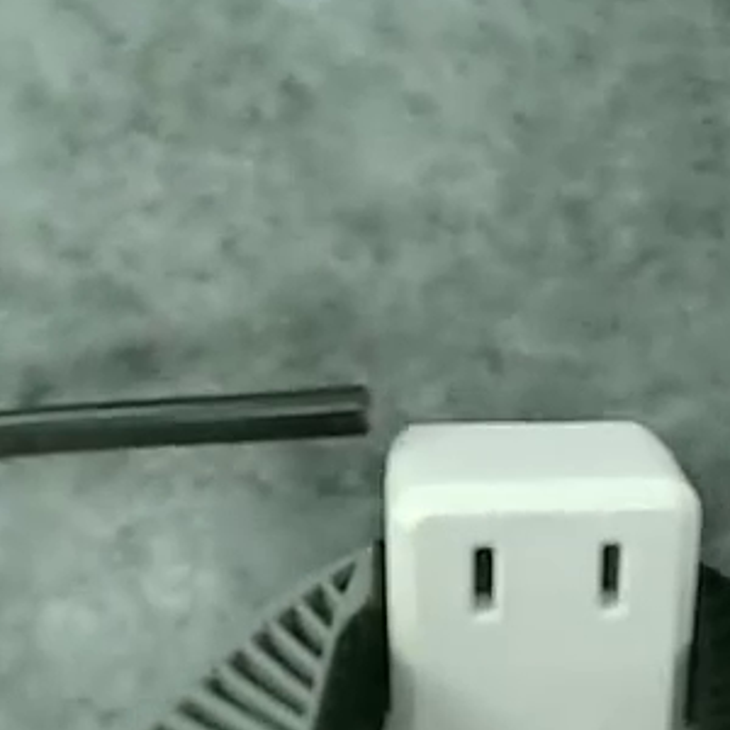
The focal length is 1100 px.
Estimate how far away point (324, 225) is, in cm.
12.4
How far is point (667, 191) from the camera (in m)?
0.13
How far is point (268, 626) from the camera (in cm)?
10.4
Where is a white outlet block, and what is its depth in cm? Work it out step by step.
Location: (538, 697)
Edges: (390, 677), (684, 677)
Apparent size = 684 - 390 = 294 px
True size: about 2.8 cm
Distance = focal length * true size / apparent size = 1100 * 2.8 / 294 = 10.5 cm
